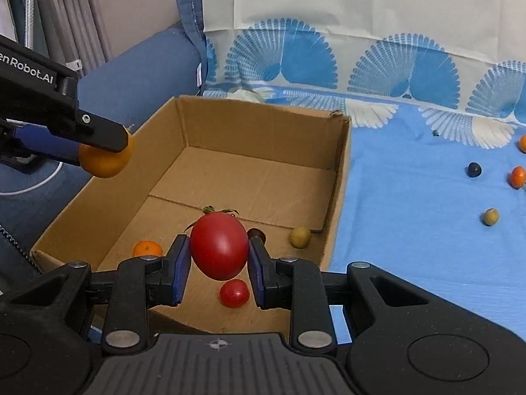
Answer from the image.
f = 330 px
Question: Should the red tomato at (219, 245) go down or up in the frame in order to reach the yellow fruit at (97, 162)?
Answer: up

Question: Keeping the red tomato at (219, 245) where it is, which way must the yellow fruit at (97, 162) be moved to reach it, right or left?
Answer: right

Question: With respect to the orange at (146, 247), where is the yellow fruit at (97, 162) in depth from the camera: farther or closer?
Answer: closer

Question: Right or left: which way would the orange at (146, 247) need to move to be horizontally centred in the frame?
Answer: right

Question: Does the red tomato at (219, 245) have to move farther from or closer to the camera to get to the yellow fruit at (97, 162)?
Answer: farther

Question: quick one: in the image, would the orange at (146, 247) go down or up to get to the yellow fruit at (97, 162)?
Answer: up

